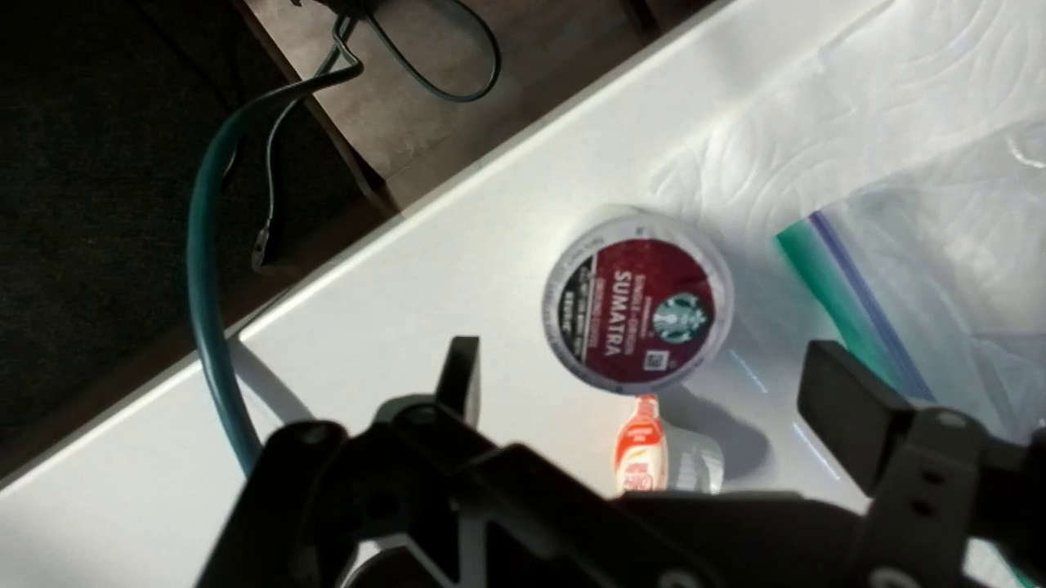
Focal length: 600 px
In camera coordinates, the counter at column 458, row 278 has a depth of 19.7cm.
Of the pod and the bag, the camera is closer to the pod.
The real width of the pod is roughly 5.0cm.
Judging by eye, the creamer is 20.3cm from the camera.
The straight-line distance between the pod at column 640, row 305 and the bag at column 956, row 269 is 12.2cm.
